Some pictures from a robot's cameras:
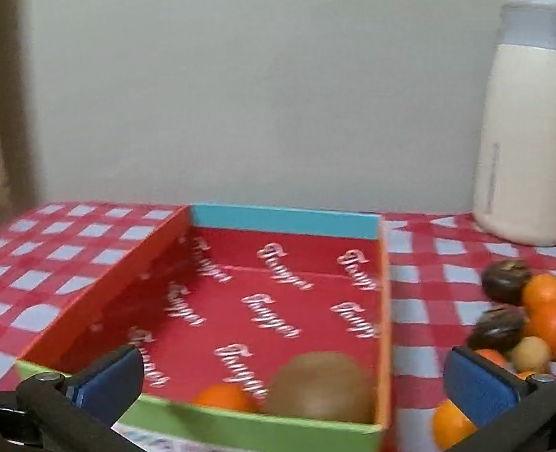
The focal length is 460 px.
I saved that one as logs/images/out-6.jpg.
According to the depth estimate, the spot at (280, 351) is 29 centimetres from the camera.
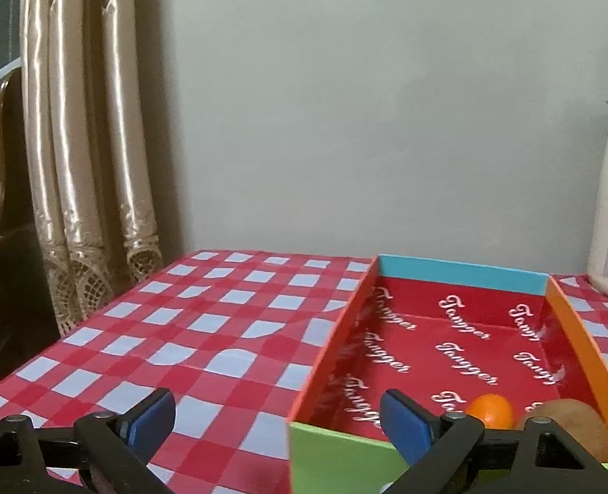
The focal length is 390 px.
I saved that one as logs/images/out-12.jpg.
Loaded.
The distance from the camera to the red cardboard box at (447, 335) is 32 centimetres.
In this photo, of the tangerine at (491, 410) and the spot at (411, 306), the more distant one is the spot at (411, 306).
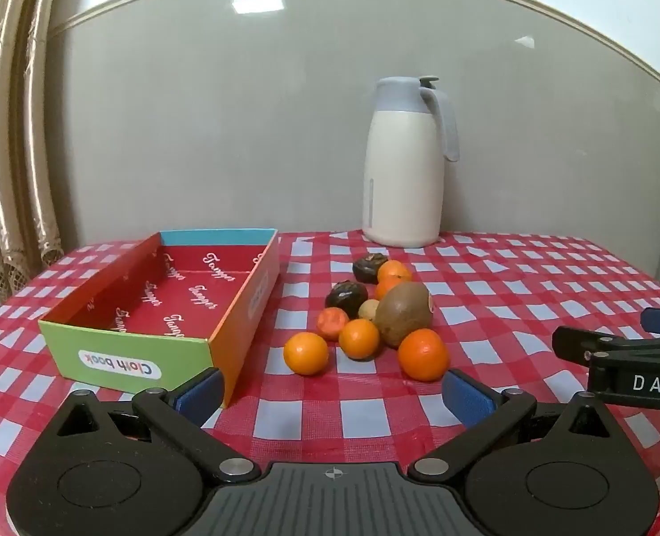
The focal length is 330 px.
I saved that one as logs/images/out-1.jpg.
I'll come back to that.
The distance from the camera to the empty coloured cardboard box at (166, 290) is 36 centimetres.
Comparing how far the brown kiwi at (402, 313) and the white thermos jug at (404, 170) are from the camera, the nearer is the brown kiwi.
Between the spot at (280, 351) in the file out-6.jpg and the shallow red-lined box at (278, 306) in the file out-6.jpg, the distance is 6 centimetres.
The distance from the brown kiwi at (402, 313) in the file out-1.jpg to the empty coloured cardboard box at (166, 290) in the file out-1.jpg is 27 centimetres.
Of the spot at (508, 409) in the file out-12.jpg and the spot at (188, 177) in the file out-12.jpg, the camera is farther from the spot at (188, 177) in the file out-12.jpg.
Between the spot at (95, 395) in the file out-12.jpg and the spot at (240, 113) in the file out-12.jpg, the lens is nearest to the spot at (95, 395) in the file out-12.jpg.
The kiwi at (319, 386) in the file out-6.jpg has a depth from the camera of 19 centimetres.
